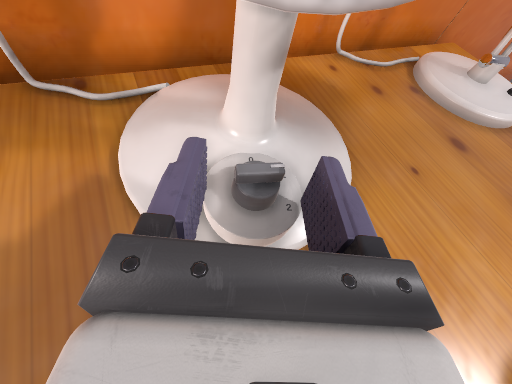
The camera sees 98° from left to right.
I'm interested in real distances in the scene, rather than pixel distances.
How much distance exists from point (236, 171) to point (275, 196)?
3.1 cm

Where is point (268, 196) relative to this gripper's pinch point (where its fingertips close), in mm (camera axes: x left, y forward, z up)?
(-6, 6, -14)

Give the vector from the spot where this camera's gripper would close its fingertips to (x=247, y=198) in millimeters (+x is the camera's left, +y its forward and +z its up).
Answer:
(7, 5, -15)

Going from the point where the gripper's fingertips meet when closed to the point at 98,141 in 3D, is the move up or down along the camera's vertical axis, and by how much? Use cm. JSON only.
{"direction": "up", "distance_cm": 3.4}

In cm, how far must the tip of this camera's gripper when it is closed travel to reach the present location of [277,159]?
5.0

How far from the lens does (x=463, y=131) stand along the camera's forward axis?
30.0 cm

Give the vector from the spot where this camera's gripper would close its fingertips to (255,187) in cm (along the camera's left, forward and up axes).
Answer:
(0.2, 0.7, -0.8)

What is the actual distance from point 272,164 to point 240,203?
0.032m

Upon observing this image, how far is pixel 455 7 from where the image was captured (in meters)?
0.416

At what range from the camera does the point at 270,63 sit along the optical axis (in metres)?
0.129

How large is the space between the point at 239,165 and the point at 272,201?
0.033 m

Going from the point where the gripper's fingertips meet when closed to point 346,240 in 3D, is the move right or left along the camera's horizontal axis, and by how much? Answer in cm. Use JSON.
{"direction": "right", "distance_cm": 3.3}

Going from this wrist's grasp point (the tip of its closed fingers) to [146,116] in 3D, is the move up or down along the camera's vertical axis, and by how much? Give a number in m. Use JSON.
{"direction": "up", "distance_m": 0.055}

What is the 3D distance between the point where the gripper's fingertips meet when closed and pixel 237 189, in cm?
1.8

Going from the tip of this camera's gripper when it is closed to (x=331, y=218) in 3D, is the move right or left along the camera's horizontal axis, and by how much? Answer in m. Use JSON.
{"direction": "right", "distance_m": 0.032}

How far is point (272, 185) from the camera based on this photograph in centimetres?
14.1

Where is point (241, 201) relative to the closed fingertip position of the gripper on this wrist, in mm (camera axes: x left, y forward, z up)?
(11, 11, -17)

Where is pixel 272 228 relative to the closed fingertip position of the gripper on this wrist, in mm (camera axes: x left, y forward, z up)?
(-8, 12, -34)

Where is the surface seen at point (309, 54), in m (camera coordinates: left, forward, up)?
(-0.087, 0.365, 0.224)

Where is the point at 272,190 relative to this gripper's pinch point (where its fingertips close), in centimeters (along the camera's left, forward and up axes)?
(-0.8, 0.8, -1.0)
